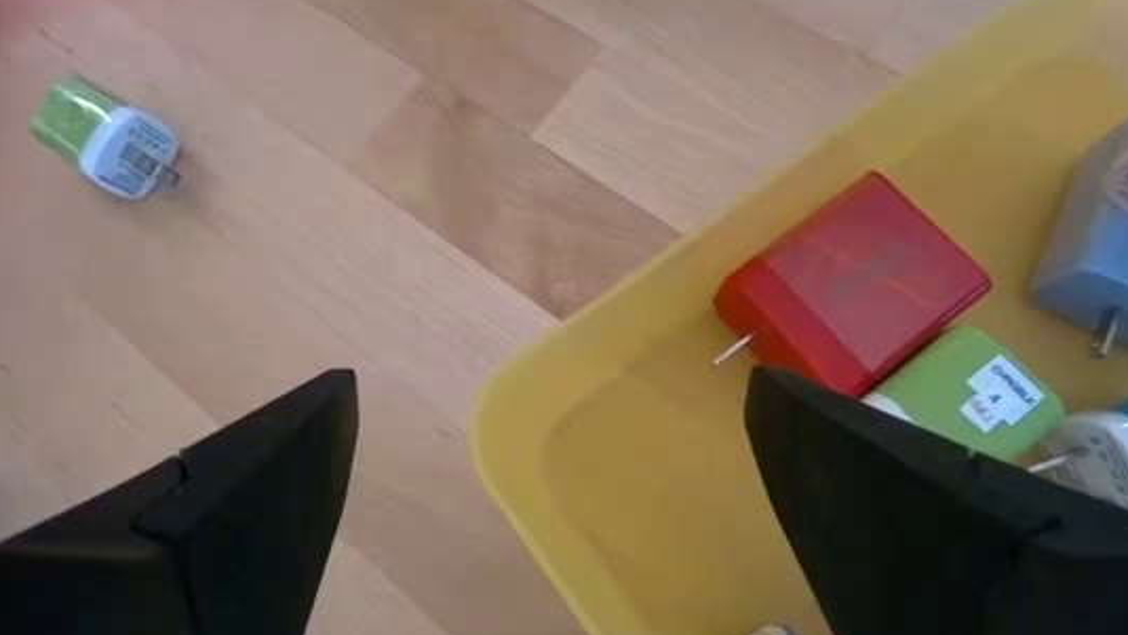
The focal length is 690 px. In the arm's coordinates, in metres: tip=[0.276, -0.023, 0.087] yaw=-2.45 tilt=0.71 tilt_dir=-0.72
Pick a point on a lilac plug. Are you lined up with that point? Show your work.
Lilac plug: at (1112, 245)
Going straight down, the gripper lands at: (581, 460)
Gap right in the image ~ 0.142 m
Gap up in the image ~ 0.051 m
Image right, in the arm's axes = (cos(yaw), sin(yaw)) = (cos(-2.45), sin(-2.45)) = (-0.770, -0.638)
Image up, in the arm's axes = (-sin(yaw), cos(yaw)) = (0.638, -0.770)
Move = gap right * image right + gap up * image up = 0.142 * (-0.770, -0.638) + 0.051 * (0.638, -0.770) = (-0.077, -0.130) m
Goal = tip + move = (0.276, -0.023) + (-0.077, -0.130) = (0.199, -0.153) m
Distance to move = sqrt((-0.077)**2 + (-0.130)**2) = 0.151 m
Lined up (within 0.02 m)? 0.151 >= 0.02, so no
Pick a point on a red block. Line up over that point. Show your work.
Red block: at (852, 296)
Going straight down, the gripper lands at: (581, 460)
Gap right in the image ~ 0.074 m
Gap up in the image ~ 0.040 m
Image right, in the arm's axes = (cos(yaw), sin(yaw)) = (cos(-2.45), sin(-2.45)) = (-0.770, -0.638)
Image up, in the arm's axes = (-sin(yaw), cos(yaw)) = (0.638, -0.770)
Move = gap right * image right + gap up * image up = 0.074 * (-0.770, -0.638) + 0.040 * (0.638, -0.770) = (-0.031, -0.078) m
Goal = tip + move = (0.276, -0.023) + (-0.031, -0.078) = (0.245, -0.101) m
Distance to move = sqrt((-0.031)**2 + (-0.078)**2) = 0.084 m
Lined up before the move (within 0.02 m)? 0.084 >= 0.02, so no
